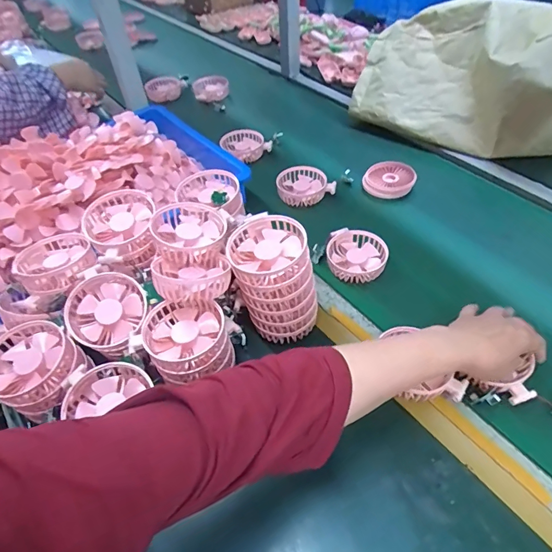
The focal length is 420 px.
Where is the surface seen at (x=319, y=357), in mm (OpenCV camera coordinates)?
(38, 70, 359)

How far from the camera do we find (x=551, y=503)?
0.40 meters

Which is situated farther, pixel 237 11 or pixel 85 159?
pixel 237 11

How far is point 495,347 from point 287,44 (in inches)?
36.13

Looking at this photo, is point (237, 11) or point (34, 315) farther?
point (237, 11)

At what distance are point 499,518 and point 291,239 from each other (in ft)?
1.14

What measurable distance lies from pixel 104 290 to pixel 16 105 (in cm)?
67.2

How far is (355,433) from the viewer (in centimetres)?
47.0

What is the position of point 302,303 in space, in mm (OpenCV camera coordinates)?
(32, 33, 496)

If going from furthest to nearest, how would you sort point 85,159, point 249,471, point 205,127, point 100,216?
point 205,127
point 85,159
point 100,216
point 249,471

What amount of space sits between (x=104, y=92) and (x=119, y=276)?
0.85 metres

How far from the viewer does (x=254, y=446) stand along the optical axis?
0.31m

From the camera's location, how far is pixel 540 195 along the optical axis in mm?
726

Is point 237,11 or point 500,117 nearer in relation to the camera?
point 500,117

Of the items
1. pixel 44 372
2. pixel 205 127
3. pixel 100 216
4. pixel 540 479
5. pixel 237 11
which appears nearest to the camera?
pixel 540 479

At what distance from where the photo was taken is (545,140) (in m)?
0.74

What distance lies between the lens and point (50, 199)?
0.64 metres

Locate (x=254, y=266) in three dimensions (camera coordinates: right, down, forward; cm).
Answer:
(-2.4, -1.0, 47.0)

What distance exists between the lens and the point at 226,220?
529mm

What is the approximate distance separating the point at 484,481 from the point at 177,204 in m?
0.47

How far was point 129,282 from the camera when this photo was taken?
1.733 feet

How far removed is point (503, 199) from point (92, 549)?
2.412 feet

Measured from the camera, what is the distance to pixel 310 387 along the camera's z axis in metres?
0.34
